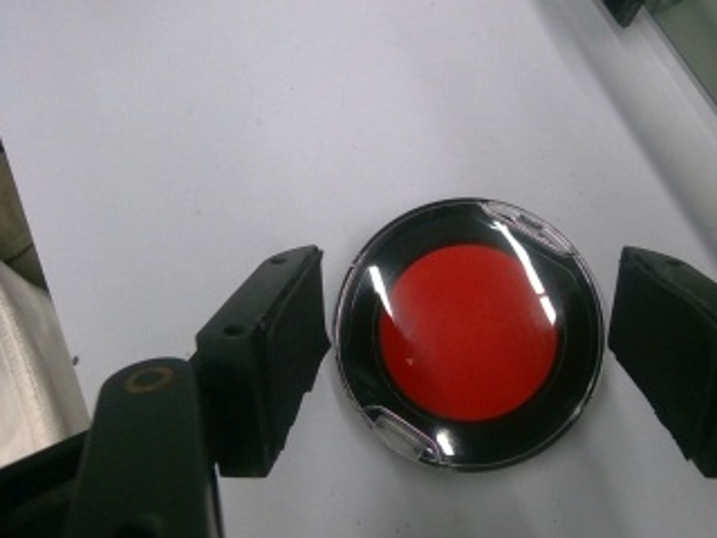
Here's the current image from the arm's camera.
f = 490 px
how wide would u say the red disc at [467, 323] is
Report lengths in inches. The red disc at [467, 323]: about 1.6 in.
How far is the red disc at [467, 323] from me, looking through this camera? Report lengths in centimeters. Around 11.1 cm.
